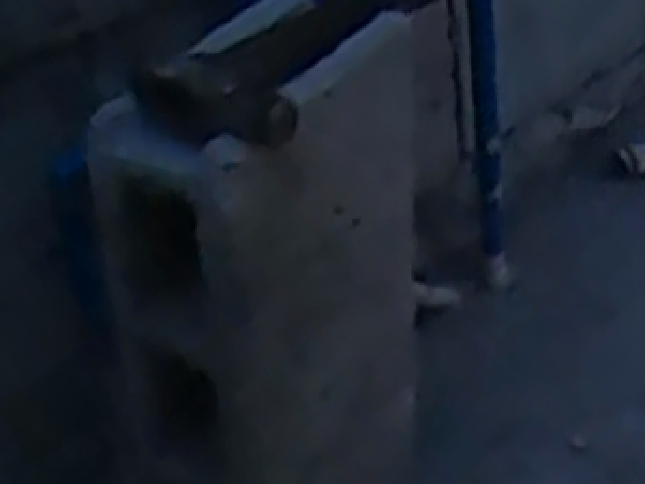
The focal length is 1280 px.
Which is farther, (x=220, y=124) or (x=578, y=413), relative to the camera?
(x=578, y=413)

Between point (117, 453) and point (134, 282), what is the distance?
10.42 inches

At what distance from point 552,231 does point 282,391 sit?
56.6 cm

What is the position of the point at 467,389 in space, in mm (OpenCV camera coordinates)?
(120, 121, 1055)

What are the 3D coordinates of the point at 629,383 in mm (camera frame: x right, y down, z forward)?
(246, 114, 1036)

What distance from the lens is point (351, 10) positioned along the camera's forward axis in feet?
2.646

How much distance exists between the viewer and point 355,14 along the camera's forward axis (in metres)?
0.791

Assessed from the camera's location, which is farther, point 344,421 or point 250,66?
point 344,421

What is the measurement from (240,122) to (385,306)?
0.218m

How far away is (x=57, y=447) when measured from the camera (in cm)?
90.8

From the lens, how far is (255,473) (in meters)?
0.782

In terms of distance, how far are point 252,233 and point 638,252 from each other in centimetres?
61.3

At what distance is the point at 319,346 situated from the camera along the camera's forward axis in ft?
2.587

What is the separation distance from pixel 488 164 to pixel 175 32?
357mm

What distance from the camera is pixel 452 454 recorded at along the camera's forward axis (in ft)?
3.266

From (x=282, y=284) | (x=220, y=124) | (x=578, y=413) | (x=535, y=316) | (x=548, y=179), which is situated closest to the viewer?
(x=220, y=124)

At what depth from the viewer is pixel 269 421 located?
0.773m

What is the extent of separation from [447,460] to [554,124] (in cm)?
46.7

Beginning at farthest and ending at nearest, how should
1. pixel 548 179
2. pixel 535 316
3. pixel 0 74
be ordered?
pixel 548 179 → pixel 535 316 → pixel 0 74

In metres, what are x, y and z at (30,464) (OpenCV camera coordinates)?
(-0.208, 0.158, 0.898)

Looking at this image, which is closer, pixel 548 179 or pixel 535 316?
pixel 535 316

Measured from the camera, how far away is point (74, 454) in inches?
36.22

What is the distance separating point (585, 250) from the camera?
4.007 ft
